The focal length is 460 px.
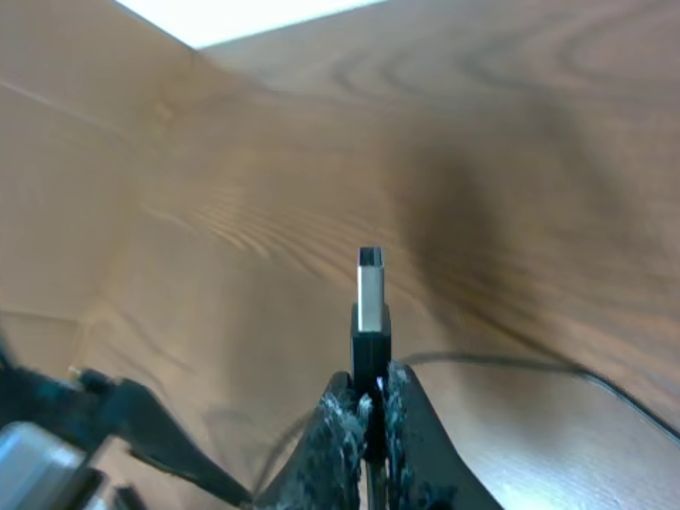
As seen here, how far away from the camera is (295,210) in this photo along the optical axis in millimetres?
577

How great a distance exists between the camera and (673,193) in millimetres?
295

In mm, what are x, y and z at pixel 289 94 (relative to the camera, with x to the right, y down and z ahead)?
(-70, -228, 653)

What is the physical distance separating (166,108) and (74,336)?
1.638ft

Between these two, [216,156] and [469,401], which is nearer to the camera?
[469,401]

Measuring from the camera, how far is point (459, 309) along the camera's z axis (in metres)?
0.387

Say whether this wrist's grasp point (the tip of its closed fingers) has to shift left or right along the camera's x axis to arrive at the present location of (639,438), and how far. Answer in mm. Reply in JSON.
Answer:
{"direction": "right", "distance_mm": 183}

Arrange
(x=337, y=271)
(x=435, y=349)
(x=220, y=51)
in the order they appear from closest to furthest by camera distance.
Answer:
(x=435, y=349) → (x=337, y=271) → (x=220, y=51)

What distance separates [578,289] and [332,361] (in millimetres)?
249

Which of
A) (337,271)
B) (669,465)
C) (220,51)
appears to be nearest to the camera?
(669,465)

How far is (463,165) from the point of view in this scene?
1.374 ft

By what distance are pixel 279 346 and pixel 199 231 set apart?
0.289m

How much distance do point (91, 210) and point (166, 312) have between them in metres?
0.326

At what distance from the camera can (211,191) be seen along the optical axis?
0.738 m

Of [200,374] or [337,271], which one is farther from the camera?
[200,374]

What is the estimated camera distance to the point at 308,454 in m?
0.064

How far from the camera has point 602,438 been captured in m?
0.291

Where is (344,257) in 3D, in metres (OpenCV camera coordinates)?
(0.006, 0.002, 0.497)

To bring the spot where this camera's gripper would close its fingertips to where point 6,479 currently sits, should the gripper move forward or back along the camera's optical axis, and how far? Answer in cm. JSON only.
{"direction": "forward", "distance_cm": 5.5}

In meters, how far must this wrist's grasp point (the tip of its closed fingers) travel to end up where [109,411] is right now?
0.175

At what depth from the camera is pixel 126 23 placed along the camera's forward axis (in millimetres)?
882

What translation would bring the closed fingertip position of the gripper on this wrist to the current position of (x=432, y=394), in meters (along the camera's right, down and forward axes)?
(0.074, 0.083, 0.290)

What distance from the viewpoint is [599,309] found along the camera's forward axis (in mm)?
310

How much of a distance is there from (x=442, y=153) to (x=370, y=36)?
0.717 ft

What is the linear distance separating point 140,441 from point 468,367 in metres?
0.246

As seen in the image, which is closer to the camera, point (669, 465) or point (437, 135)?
point (669, 465)

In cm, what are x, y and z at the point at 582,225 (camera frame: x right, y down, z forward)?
(18.1, -2.2, 33.2)
